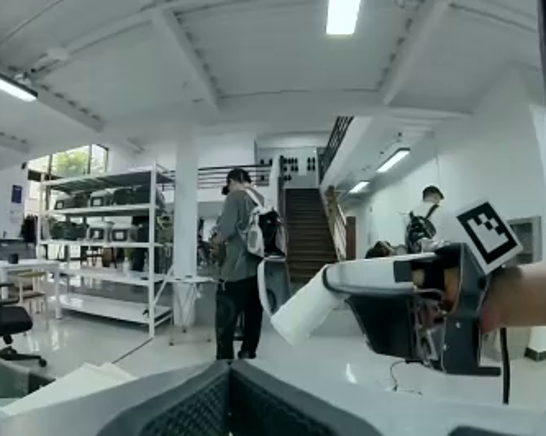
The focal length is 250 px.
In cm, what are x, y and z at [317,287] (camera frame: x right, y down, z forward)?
(4.5, 6.9, 24.3)

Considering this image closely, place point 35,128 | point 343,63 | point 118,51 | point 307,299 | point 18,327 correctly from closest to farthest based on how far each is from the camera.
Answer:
1. point 307,299
2. point 18,327
3. point 118,51
4. point 343,63
5. point 35,128

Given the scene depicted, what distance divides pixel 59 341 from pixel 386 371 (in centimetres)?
313.6

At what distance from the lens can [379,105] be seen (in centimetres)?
302.4

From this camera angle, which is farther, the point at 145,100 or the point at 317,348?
the point at 145,100

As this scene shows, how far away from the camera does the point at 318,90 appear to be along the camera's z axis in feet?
10.159

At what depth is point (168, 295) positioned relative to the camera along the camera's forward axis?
10.247 ft

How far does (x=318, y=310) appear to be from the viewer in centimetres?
23.5

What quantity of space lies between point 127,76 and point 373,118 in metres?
3.181

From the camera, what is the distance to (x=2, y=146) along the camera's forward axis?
2.766 m

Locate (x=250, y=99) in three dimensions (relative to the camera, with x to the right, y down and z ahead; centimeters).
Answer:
(-26.2, -157.2, 313.6)

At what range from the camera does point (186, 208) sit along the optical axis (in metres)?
2.960

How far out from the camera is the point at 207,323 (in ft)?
9.509

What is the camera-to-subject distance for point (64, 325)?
2.134 metres

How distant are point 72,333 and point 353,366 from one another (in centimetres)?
291.1

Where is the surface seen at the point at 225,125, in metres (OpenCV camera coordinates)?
(-0.610, -1.263, 3.227)

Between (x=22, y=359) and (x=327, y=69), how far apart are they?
162.55 inches

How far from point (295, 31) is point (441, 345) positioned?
8.718ft

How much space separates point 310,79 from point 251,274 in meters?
2.435

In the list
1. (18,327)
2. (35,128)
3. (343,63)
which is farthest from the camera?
(35,128)

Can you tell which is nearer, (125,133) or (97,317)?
(97,317)

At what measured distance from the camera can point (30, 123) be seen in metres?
2.735

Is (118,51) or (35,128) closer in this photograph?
(118,51)
